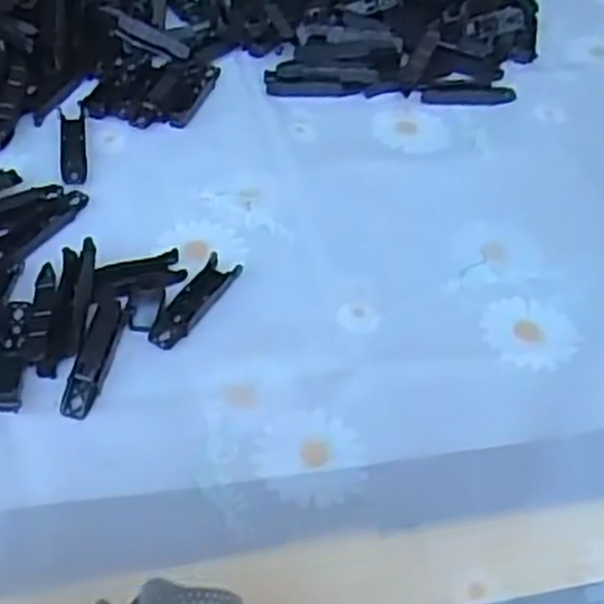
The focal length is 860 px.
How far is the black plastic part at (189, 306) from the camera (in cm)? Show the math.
Opposite edges: (237, 265), (165, 349)
True size: about 5.7 cm
Size in pixels = sqrt((237 - 165)^2 + (349 - 265)^2) = 111 px
Depth = focal length * true size / size in pixels = 860 * 5.7 / 111 = 44.2 cm
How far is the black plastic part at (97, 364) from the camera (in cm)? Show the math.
Opposite edges: (117, 298), (71, 418)
True size: about 6.1 cm
Size in pixels = sqrt((117 - 71)^2 + (418 - 298)^2) = 129 px
Depth = focal length * true size / size in pixels = 860 * 6.1 / 129 = 40.7 cm
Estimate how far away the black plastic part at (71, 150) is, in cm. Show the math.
Opposite edges: (80, 107), (81, 185)
True size: about 4.7 cm
Size in pixels = sqrt((81 - 80)^2 + (185 - 107)^2) = 78 px
Depth = focal length * true size / size in pixels = 860 * 4.7 / 78 = 51.8 cm
